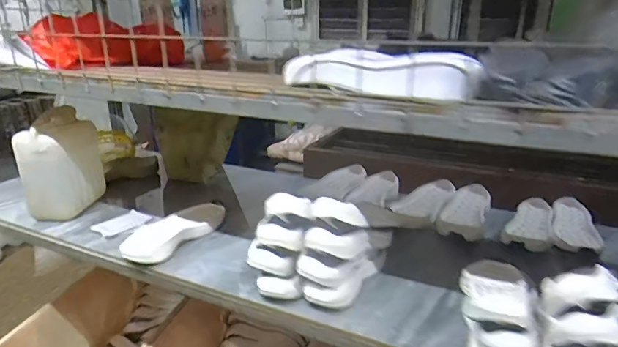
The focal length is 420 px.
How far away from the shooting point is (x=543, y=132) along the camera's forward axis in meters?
0.48

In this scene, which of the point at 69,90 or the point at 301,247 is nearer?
the point at 301,247

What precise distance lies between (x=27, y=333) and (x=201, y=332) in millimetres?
546

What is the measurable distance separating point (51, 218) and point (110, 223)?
151 millimetres

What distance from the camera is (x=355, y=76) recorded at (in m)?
0.57

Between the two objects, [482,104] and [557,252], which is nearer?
[482,104]

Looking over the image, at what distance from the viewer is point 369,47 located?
553mm

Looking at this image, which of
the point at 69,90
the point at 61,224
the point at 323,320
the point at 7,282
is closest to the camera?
the point at 323,320

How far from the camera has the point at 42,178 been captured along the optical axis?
1.03 m

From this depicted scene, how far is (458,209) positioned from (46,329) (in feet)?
4.55

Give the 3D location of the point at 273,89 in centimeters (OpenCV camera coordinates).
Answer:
(-5.3, -12.6, 62.5)

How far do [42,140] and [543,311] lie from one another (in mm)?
1112

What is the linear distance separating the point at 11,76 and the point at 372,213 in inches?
31.76

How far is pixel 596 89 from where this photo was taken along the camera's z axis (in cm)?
50.7

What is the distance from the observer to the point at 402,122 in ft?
1.82

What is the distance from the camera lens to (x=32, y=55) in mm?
855

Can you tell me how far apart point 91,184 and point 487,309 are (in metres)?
1.06

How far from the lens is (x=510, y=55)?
0.48 metres

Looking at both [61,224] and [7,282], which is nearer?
[61,224]

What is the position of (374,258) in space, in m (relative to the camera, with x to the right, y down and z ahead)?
(0.133, 0.172, 0.847)

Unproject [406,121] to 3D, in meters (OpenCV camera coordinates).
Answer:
(0.130, -0.069, 0.552)

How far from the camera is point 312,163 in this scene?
218.4cm

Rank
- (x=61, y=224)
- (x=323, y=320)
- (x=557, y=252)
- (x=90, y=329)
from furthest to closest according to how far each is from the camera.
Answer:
(x=90, y=329) > (x=61, y=224) > (x=557, y=252) > (x=323, y=320)
